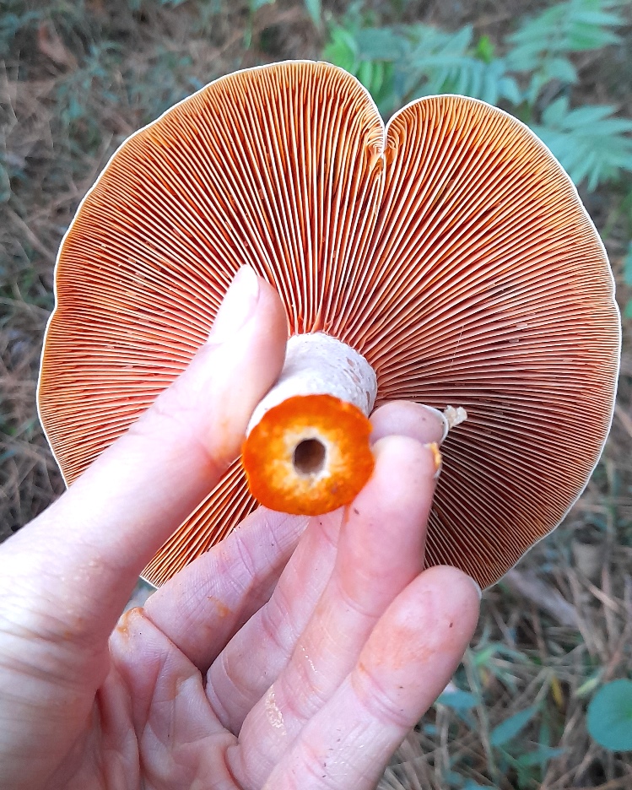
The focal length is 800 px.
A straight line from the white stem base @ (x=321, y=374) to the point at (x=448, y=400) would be 5.1 cm long.
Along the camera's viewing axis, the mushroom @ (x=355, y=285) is 18.7 cm out.
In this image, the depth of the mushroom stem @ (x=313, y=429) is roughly 14.5 cm.
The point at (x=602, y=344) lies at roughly 18.7 cm from the camera.
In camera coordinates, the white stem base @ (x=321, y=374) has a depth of 16.3 cm.
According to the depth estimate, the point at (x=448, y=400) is 20.2 cm from the camera.
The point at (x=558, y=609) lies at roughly 27.1 cm from the camera.
